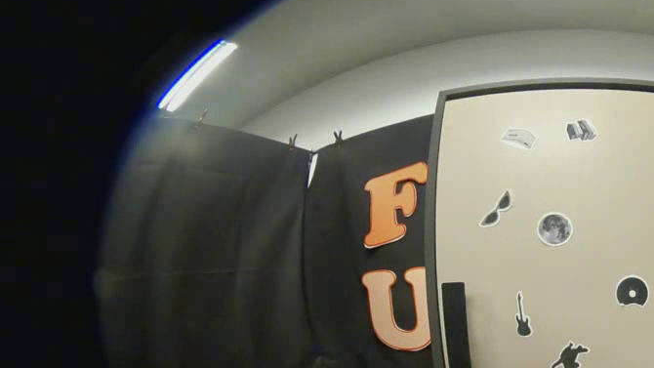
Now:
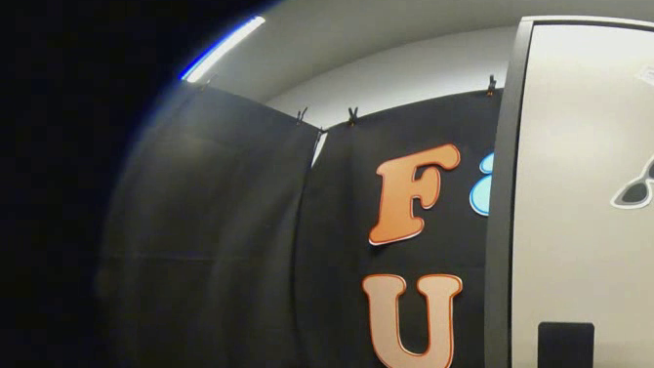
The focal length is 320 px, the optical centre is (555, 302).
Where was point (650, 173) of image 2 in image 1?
[499, 205]
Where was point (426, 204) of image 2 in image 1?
[406, 213]
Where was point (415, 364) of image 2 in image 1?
[407, 339]
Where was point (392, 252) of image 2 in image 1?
[383, 252]
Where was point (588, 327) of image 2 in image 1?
[461, 284]
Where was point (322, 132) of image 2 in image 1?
[313, 153]
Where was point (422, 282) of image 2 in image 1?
[408, 274]
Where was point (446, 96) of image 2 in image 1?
[414, 119]
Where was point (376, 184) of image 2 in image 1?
[365, 199]
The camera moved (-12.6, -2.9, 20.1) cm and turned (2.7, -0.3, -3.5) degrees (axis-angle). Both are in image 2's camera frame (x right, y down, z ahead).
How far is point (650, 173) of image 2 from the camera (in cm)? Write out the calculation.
Same point in image 1: (499, 205)
Lens distortion: too large to triangulate
Depth by eye ≈ 19.5 cm
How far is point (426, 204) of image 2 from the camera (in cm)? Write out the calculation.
Same point in image 1: (406, 213)
Lens distortion: too large to triangulate
Depth by eye ≈ 81.4 cm
